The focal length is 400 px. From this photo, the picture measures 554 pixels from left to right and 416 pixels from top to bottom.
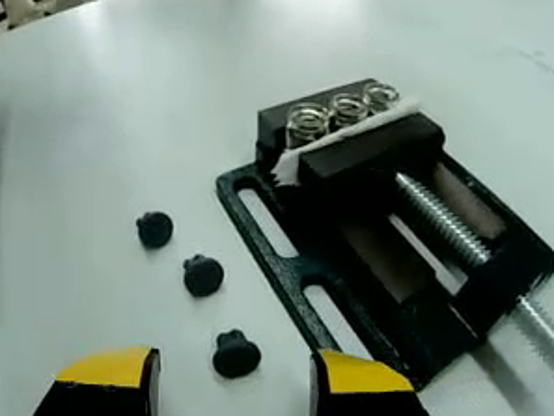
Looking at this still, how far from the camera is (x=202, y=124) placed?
0.272 metres

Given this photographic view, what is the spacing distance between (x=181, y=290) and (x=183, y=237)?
0.033m

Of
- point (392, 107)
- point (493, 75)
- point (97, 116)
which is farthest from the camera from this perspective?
point (493, 75)

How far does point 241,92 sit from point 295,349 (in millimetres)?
210

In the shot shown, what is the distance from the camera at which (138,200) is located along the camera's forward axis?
0.721ft

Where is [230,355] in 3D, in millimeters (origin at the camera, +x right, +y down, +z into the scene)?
(-17, 58, 147)

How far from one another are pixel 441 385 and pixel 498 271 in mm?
54

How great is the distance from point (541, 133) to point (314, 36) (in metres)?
0.244

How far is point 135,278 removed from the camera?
0.601 ft

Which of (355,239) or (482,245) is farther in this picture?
(355,239)

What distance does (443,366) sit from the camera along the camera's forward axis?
0.133 m

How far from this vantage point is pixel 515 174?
0.234 m

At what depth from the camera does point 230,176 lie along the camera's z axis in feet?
0.738

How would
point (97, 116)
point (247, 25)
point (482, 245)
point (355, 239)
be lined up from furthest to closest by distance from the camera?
1. point (247, 25)
2. point (97, 116)
3. point (355, 239)
4. point (482, 245)

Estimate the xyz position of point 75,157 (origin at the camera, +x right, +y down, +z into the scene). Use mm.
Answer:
(-139, -33, 247)

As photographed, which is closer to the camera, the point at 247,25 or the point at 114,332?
the point at 114,332

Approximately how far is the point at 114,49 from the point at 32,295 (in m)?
0.303

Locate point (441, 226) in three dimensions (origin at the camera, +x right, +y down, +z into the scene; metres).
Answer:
(0.071, 0.009, 0.161)

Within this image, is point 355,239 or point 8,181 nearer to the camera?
point 355,239

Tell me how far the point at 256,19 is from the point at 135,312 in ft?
1.201

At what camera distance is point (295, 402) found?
0.145 m

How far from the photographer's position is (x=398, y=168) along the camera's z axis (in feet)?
0.600

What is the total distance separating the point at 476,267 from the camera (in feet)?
0.475
